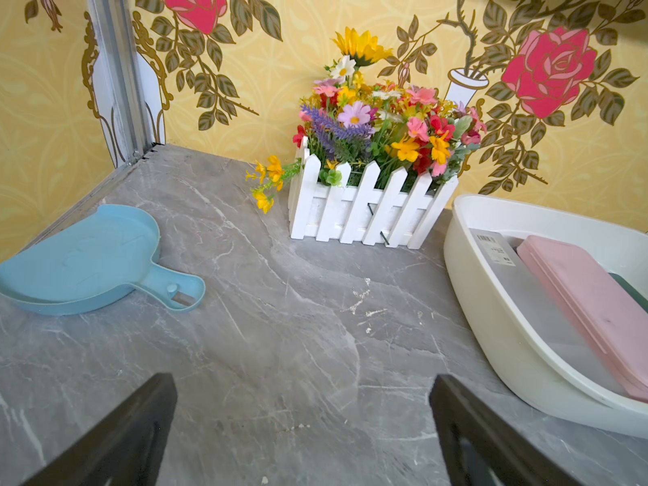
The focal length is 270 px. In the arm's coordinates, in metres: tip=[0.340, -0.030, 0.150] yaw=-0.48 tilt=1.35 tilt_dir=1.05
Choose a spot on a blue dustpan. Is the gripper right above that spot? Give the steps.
Blue dustpan: pixel (83, 260)
Where the gripper would land: (261, 485)
Gap right in the picture ≈ -0.208 m
Gap up in the picture ≈ 0.167 m
Picture right, in the arm's axes = (cos(yaw), sin(yaw)) = (cos(-0.48), sin(-0.48)) = (0.887, -0.462)
Picture up, in the arm's axes = (-sin(yaw), cos(yaw)) = (0.462, 0.887)
Move = gap right * picture right + gap up * picture up = -0.208 * (0.887, -0.462) + 0.167 * (0.462, 0.887) = (-0.107, 0.244) m
Goal = tip + move = (0.340, -0.030) + (-0.107, 0.244) = (0.233, 0.214) m
Distance to move = sqrt((-0.107)^2 + 0.244^2) = 0.266 m
Lined up (within 0.02 m)? 0.266 >= 0.02, so no
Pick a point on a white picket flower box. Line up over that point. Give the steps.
White picket flower box: pixel (370, 210)
Where the gripper would land: (261, 485)
Gap right in the picture ≈ 0.118 m
Gap up in the picture ≈ 0.263 m
Picture right, in the arm's axes = (cos(yaw), sin(yaw)) = (cos(-0.48), sin(-0.48)) = (0.887, -0.462)
Picture up, in the arm's axes = (-sin(yaw), cos(yaw)) = (0.462, 0.887)
Move = gap right * picture right + gap up * picture up = 0.118 * (0.887, -0.462) + 0.263 * (0.462, 0.887) = (0.226, 0.179) m
Goal = tip + move = (0.340, -0.030) + (0.226, 0.179) = (0.566, 0.149) m
Distance to move = sqrt(0.226^2 + 0.179^2) = 0.288 m
Lined up before the move (within 0.02 m)? 0.288 >= 0.02, so no
